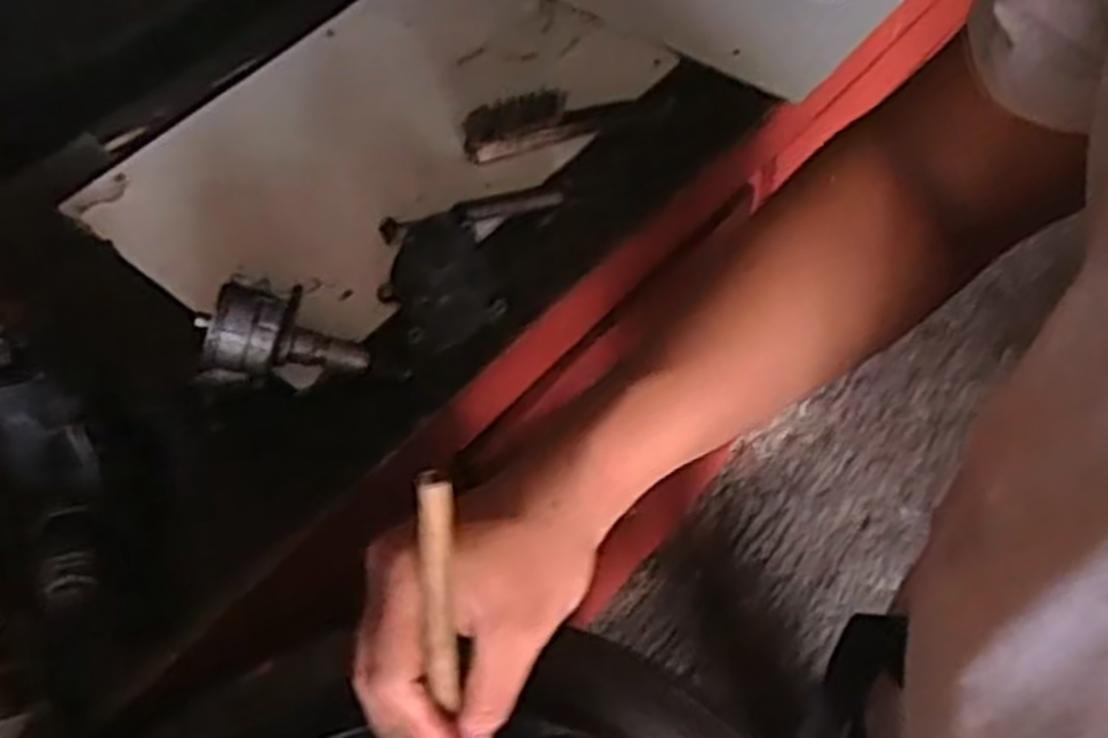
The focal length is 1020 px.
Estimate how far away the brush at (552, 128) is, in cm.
97.9
